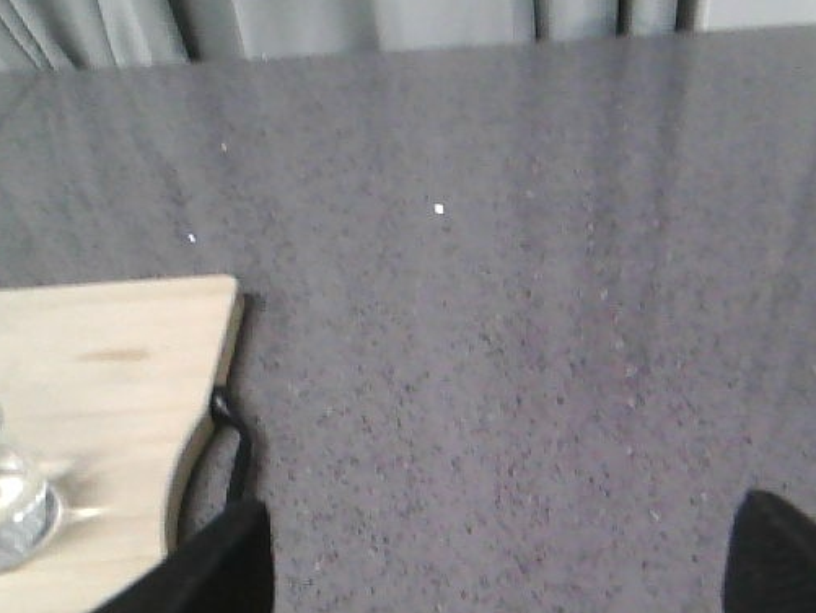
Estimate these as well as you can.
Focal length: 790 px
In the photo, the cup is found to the left of the gripper.
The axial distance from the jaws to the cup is 16.8 centimetres.
